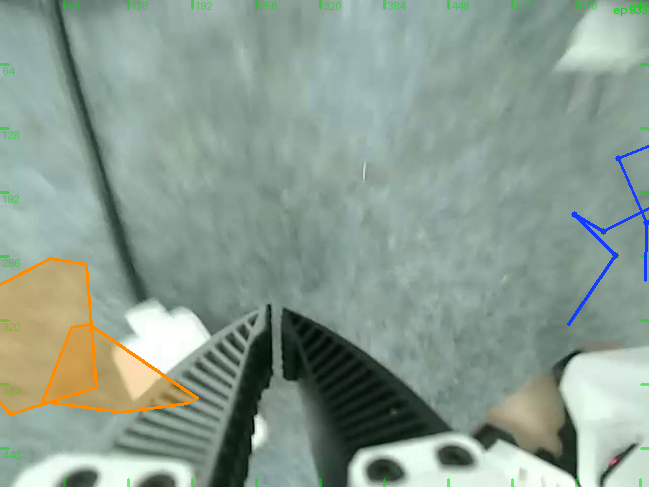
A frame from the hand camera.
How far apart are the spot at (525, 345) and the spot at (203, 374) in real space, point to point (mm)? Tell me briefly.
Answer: roughly 157 millimeters
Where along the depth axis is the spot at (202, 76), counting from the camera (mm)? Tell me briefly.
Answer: About 178 millimeters from the camera.
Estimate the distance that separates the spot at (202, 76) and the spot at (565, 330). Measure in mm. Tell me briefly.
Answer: Around 190 millimeters, point to point.
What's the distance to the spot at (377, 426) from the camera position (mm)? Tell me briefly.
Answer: Maybe 78 millimeters.
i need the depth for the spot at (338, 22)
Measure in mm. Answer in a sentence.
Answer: I'd estimate 195 millimeters.
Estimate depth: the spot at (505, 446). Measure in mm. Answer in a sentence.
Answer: It's 189 millimeters away.
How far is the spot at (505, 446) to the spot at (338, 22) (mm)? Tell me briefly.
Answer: roughly 189 millimeters
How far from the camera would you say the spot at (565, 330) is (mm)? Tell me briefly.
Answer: 207 millimeters.
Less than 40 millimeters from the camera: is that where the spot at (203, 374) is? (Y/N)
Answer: N
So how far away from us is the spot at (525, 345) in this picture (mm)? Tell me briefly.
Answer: Somewhere near 201 millimeters.
